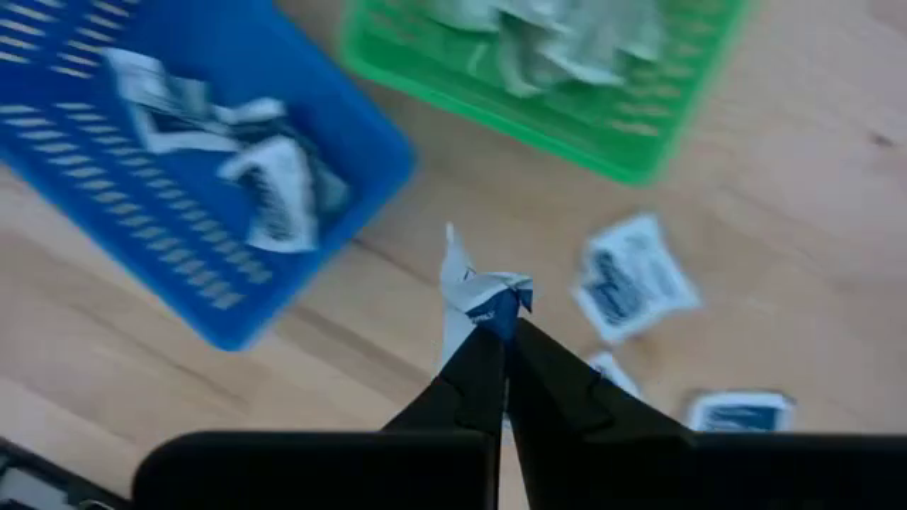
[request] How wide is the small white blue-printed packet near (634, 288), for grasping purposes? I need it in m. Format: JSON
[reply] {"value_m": 0.048}
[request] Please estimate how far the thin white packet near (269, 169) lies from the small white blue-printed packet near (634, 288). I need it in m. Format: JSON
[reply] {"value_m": 0.174}
